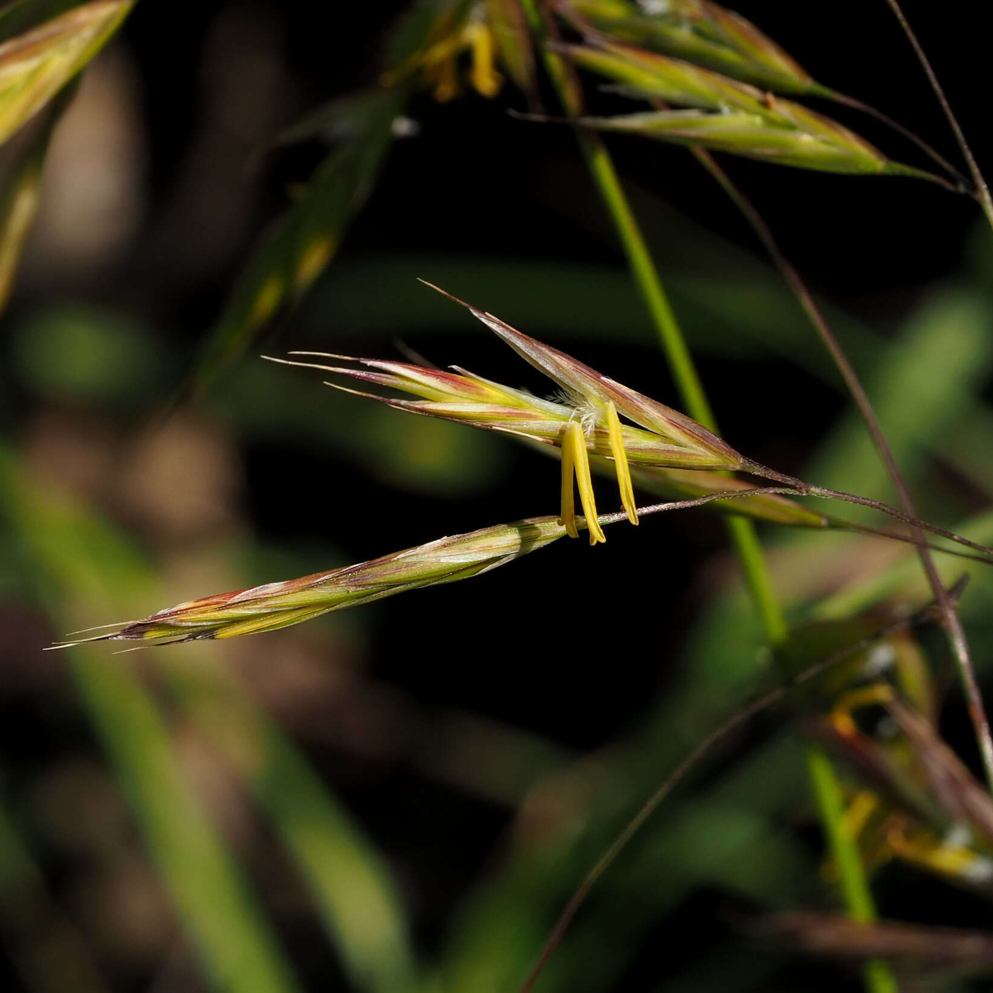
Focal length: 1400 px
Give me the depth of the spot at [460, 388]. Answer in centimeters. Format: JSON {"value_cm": 4.9}
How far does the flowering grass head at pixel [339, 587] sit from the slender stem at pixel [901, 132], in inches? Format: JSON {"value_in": 1.1}
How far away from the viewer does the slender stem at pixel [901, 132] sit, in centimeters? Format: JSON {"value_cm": 5.5}
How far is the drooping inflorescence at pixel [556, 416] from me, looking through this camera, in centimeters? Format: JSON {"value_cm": 5.0}
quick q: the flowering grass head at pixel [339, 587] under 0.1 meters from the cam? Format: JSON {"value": true}
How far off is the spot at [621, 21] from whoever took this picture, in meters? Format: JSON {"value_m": 0.061}
